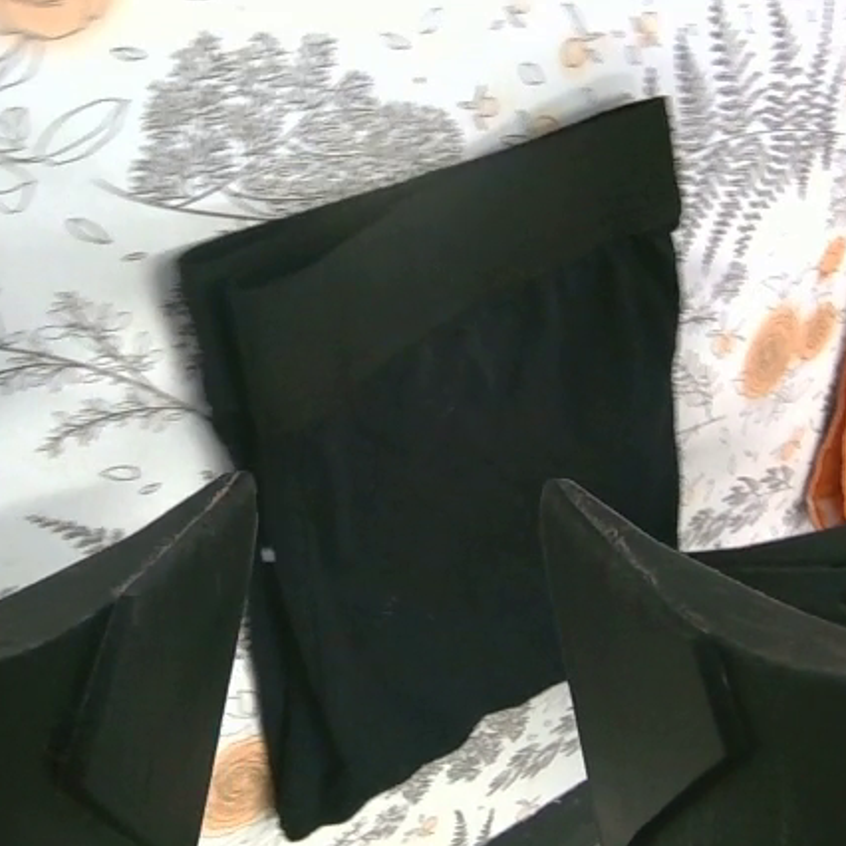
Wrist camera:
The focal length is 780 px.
To group a napkin with the fabric seen at (x=2, y=173), which side of the photo, right or left, should it be placed on? Format: JSON
=> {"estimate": "left"}
If the robot shifts sideways to the camera's right, does it go toward or away from the fabric seen at (x=2, y=173)? Format: JSON
=> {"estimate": "away from"}
